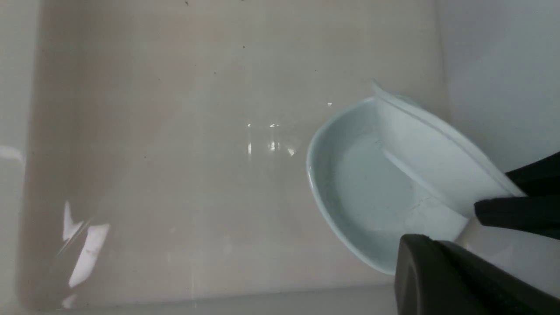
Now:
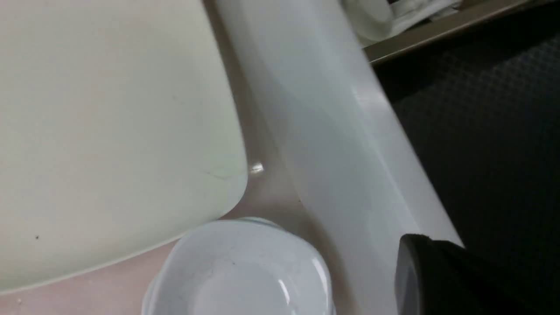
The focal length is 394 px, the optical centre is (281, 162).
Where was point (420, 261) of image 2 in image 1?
on the gripper
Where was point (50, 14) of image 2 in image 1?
out of view
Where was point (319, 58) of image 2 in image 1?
out of view
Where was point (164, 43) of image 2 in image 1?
out of view
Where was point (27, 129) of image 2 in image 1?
out of view
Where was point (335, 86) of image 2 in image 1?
out of view
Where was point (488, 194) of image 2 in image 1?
out of view
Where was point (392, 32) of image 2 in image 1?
out of view
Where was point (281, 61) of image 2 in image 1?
out of view
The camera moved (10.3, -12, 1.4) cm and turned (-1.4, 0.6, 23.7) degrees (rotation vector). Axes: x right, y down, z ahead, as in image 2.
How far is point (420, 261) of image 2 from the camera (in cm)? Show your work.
In image 1: it moves with the camera, so can't triangulate
Estimated depth: about 9.7 cm
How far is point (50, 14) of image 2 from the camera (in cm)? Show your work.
In image 1: out of view, so can't triangulate
Estimated depth: about 34.0 cm
